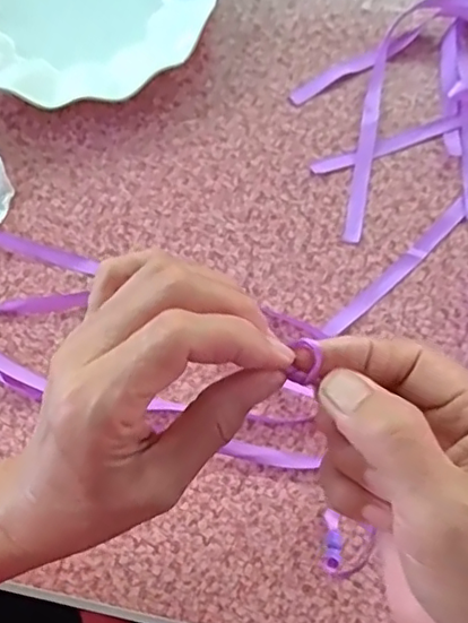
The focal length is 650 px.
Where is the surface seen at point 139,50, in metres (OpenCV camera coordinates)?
(-0.064, -0.171, 0.447)

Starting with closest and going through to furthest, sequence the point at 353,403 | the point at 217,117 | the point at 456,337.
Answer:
1. the point at 353,403
2. the point at 456,337
3. the point at 217,117

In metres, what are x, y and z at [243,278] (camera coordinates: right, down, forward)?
(0.005, -0.019, 0.408)

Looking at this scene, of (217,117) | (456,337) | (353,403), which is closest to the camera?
(353,403)

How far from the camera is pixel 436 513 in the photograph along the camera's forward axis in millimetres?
209

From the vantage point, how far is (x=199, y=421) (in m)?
0.24

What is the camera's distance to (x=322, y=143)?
17.40 inches

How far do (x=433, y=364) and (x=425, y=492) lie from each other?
0.05 metres

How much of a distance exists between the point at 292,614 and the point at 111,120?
0.33 meters

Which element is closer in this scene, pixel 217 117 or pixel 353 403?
pixel 353 403

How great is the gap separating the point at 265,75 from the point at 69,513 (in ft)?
1.08

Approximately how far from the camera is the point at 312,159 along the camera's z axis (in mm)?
438

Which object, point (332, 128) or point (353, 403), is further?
point (332, 128)

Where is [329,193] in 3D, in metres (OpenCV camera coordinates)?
(0.059, -0.072, 0.430)

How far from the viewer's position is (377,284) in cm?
40.9

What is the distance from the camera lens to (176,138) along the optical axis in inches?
17.21

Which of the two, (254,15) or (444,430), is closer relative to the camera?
(444,430)

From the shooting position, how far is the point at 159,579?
13.33 inches

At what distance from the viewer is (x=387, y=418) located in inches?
8.68

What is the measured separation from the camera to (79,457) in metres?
0.22

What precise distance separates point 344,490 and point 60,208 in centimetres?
26.0

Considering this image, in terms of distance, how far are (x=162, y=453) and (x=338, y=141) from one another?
10.89 inches
